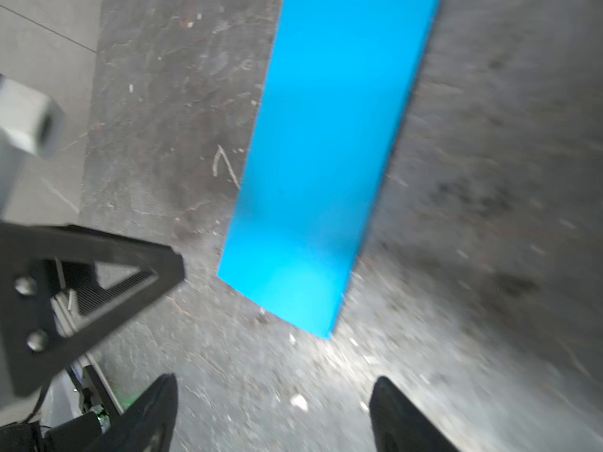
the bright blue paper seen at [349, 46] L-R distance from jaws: Right 4.6 cm.
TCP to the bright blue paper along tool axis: 12.1 cm.
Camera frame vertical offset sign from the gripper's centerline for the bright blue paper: Up.
